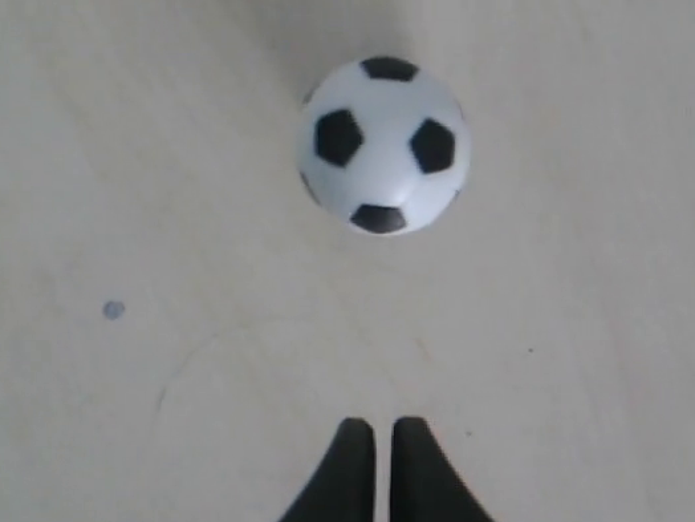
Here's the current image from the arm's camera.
Q1. For alignment with the ball, how should the TCP move across and up or down in its own frame?
A1. left: 0.000 m / up: 0.056 m

Q2. How far should the end effector advance along its axis to be level with the ball?
A2. 0.017 m

